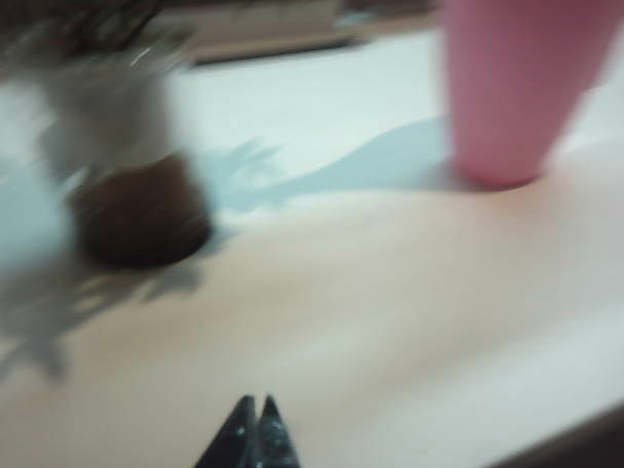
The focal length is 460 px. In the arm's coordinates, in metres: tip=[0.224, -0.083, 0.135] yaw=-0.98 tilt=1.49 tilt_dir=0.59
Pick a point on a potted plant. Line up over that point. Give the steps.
Potted plant: at (138, 202)
Spot straight below the gripper: below the image
Gap right in the image ≈ -0.097 m
Gap up in the image ≈ 0.188 m
Image right, in the arm's axes = (cos(yaw), sin(yaw)) = (cos(-0.98), sin(-0.98)) = (0.557, -0.830)
Image up, in the arm's axes = (-sin(yaw), cos(yaw)) = (0.830, 0.557)
Move = gap right · image right + gap up · image up = -0.097 · (0.557, -0.830) + 0.188 · (0.830, 0.557) = (0.102, 0.185) m
Target = tip + move = (0.224, -0.083) + (0.102, 0.185) = (0.326, 0.102) m
Distance to move = √(0.102² + 0.185²) = 0.211 m
Lined up before the move (within 0.02 m)? 0.211 ≥ 0.02, so no
